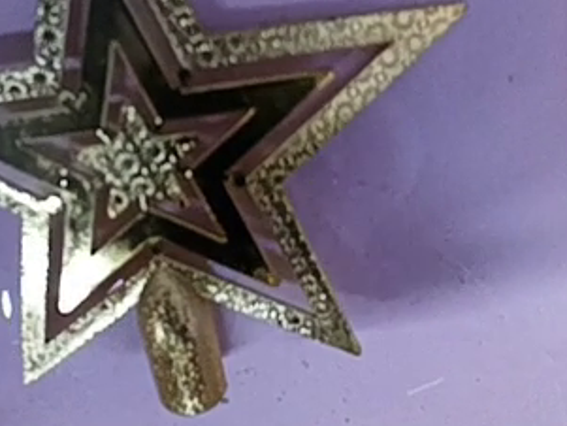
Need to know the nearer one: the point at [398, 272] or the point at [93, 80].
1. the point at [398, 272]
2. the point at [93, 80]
2
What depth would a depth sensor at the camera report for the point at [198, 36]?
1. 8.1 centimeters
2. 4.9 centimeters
1
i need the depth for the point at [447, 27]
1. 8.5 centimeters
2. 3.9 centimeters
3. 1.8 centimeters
1
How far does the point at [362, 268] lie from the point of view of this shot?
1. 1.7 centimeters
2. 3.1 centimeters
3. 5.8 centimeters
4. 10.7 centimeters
4
